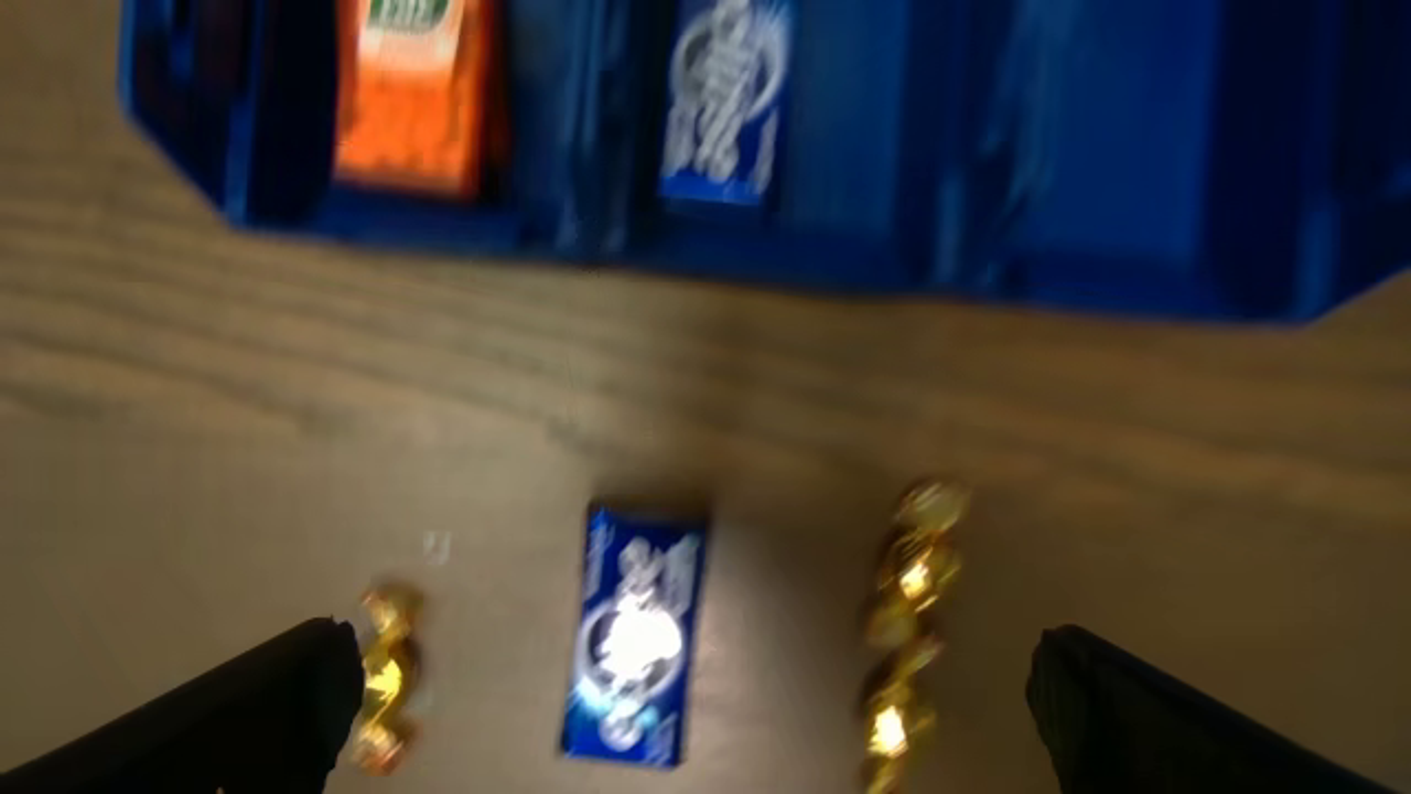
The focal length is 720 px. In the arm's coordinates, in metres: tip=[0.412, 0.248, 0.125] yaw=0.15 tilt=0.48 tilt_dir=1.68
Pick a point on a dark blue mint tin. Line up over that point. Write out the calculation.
Dark blue mint tin: at (644, 550)
Going straight down, the gripper lands at: (696, 492)
Gap right in the image ≈ -0.015 m
Gap up in the image ≈ -0.013 m
Image right, in the arm's axes = (cos(yaw), sin(yaw)) = (cos(0.15), sin(0.15)) = (0.989, 0.149)
Image up, in the arm's axes = (-sin(yaw), cos(yaw)) = (-0.149, 0.989)
Move = gap right * image right + gap up * image up = -0.015 * (0.989, 0.149) + (-0.013) * (-0.149, 0.989) = (-0.013, -0.015) m
Target = tip + move = (0.412, 0.248) + (-0.013, -0.015) = (0.399, 0.233) m
Length of the move = sqrt((-0.013)^2 + (-0.015)^2) = 0.01985 m
Lined up before the move (within 0.02 m)? 0.01985 < 0.02, so yes
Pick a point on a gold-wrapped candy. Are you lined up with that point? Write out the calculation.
Gold-wrapped candy: at (384, 731)
Going straight down, the gripper lands at: (696, 492)
Gap right in the image ≈ -0.098 m
Gap up in the image ≈ -0.077 m
Image right, in the arm's axes = (cos(yaw), sin(yaw)) = (cos(0.15), sin(0.15)) = (0.989, 0.149)
Image up, in the arm's axes = (-sin(yaw), cos(yaw)) = (-0.149, 0.989)
Move = gap right * image right + gap up * image up = -0.098 * (0.989, 0.149) + (-0.077) * (-0.149, 0.989) = (-0.085, -0.091) m
Target = tip + move = (0.412, 0.248) + (-0.085, -0.091) = (0.327, 0.157) m
Length of the move = sqrt((-0.085)^2 + (-0.091)^2) = 0.125 m
Lined up (within 0.02 m)? 0.125 >= 0.02, so no
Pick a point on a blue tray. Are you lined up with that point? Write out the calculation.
Blue tray: at (1094, 155)
Going straight down, the gripper lands at: (696, 492)
Gap right in the image ≈ 0.123 m
Gap up in the image ≈ 0.111 m
Image right, in the arm's axes = (cos(yaw), sin(yaw)) = (cos(0.15), sin(0.15)) = (0.989, 0.149)
Image up, in the arm's axes = (-sin(yaw), cos(yaw)) = (-0.149, 0.989)
Move = gap right * image right + gap up * image up = 0.123 * (0.989, 0.149) + 0.111 * (-0.149, 0.989) = (0.105, 0.128) m
Target = tip + move = (0.412, 0.248) + (0.105, 0.128) = (0.517, 0.376) m
Length of the move = sqrt(0.105^2 + 0.128^2) = 0.166 m
Lined up (within 0.02 m)? 0.166 >= 0.02, so no
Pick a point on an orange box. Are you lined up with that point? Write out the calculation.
Orange box: at (424, 109)
Going straight down, the gripper lands at: (696, 492)
Gap right in the image ≈ -0.072 m
Gap up in the image ≈ 0.103 m
Image right, in the arm's axes = (cos(yaw), sin(yaw)) = (cos(0.15), sin(0.15)) = (0.989, 0.149)
Image up, in the arm's axes = (-sin(yaw), cos(yaw)) = (-0.149, 0.989)
Move = gap right * image right + gap up * image up = -0.072 * (0.989, 0.149) + 0.103 * (-0.149, 0.989) = (-0.087, 0.091) m
Target = tip + move = (0.412, 0.248) + (-0.087, 0.091) = (0.325, 0.339) m
Length of the move = sqrt((-0.087)^2 + 0.091^2) = 0.126 m
Lined up (within 0.02 m)? 0.126 >= 0.02, so no
